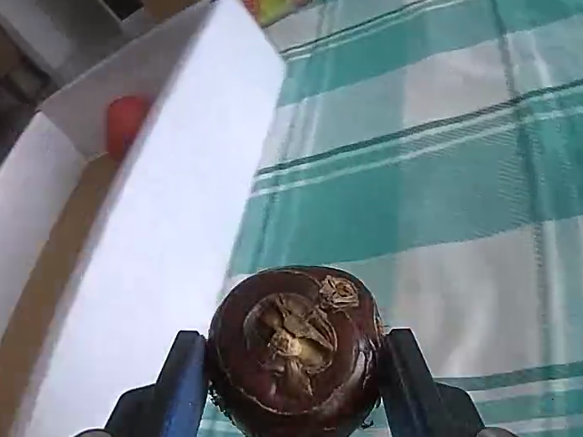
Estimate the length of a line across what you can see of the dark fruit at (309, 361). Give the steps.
Real size ≈ 3.7 cm
Edge pixels: (207, 361), (378, 361)
Apparent size = 378 - 207 = 171 px
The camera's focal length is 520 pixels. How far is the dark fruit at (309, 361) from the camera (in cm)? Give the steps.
Distance = focal length × real size / apparent size = 520 × 3.7 / 171 = 11.3 cm
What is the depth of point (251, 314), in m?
0.111
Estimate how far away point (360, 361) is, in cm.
10.6
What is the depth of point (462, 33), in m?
0.369
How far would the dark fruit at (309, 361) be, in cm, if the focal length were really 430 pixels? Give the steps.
Distance = focal length × real size / apparent size = 430 × 3.7 / 171 = 9.3 cm
